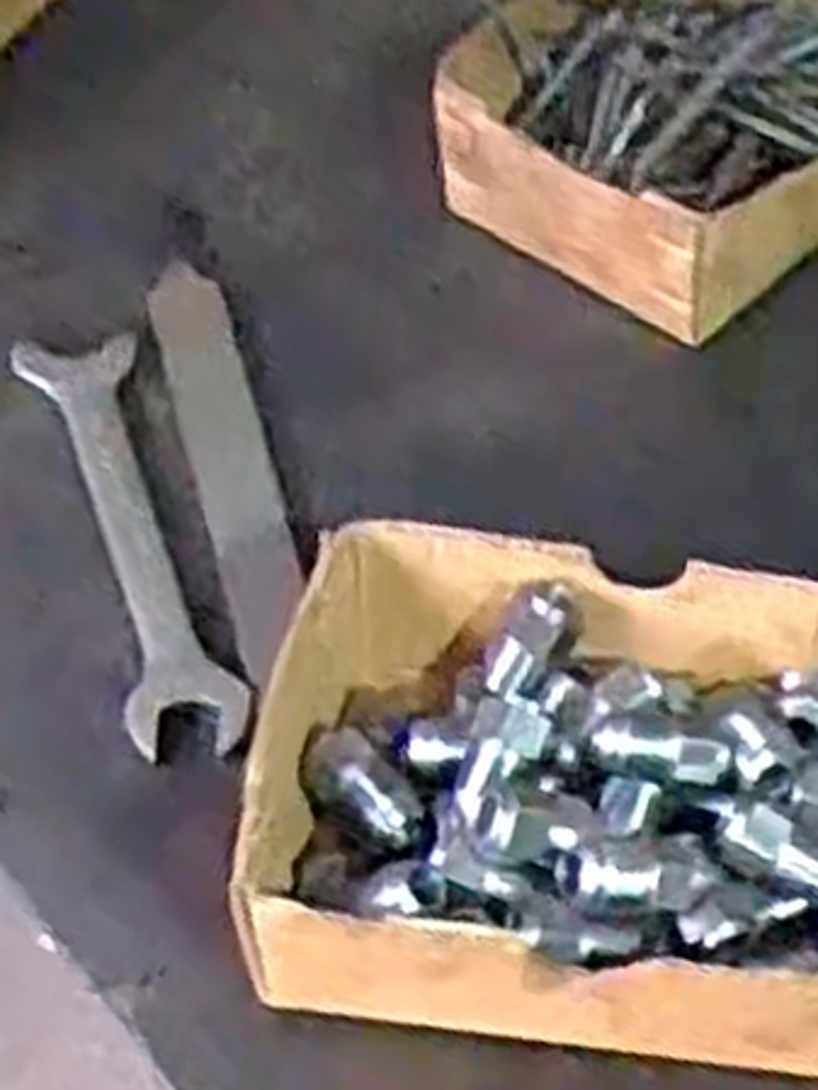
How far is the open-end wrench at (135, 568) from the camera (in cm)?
55.7
